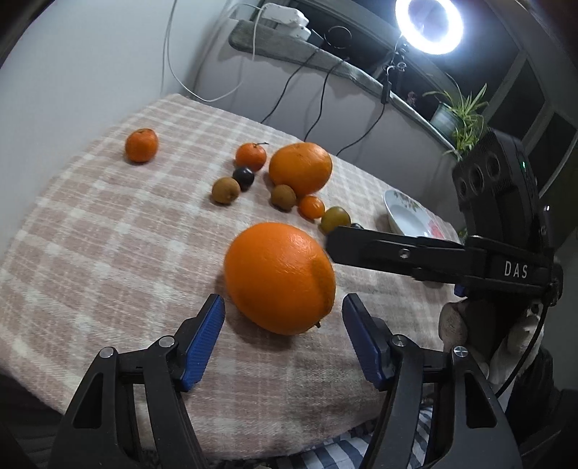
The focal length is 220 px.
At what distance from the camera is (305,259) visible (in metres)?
0.118

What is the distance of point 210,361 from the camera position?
115 mm

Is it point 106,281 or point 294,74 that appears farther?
point 294,74

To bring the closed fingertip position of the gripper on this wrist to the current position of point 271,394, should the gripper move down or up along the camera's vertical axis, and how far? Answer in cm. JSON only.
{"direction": "down", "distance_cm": 6.3}

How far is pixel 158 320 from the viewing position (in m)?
0.115

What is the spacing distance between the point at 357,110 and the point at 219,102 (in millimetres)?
366

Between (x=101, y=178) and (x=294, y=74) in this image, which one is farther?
(x=294, y=74)

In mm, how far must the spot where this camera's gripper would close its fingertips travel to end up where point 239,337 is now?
41

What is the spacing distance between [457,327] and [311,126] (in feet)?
1.878

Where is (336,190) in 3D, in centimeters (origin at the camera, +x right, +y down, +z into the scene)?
(7.8, -7.5, 32.4)

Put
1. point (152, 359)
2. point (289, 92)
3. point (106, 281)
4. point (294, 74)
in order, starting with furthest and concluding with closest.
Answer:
point (289, 92) > point (294, 74) > point (106, 281) > point (152, 359)

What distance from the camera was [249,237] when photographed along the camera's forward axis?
12.5cm

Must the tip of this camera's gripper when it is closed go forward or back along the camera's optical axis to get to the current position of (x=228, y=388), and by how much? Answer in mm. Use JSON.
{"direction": "back", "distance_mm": 22}

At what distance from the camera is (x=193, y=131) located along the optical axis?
263 millimetres

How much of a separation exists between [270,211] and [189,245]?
9.5 centimetres

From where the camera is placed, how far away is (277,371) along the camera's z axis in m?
0.128

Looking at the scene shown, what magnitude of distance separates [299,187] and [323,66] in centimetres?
40.7

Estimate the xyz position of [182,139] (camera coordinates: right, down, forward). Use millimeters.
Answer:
(-130, -129, 243)

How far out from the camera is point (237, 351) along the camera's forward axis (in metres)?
0.127

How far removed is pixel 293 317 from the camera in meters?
0.114

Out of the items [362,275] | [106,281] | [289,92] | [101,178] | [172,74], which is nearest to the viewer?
[106,281]

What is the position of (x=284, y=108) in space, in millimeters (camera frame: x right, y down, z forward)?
(-2, -343, 508)

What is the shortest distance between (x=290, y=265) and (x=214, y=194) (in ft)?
0.383

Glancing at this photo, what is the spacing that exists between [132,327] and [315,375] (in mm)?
126

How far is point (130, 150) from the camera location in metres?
0.173

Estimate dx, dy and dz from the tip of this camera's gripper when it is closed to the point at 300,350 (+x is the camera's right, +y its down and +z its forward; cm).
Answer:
(1.1, 4.4, 1.4)

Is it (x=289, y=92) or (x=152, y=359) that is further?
(x=289, y=92)
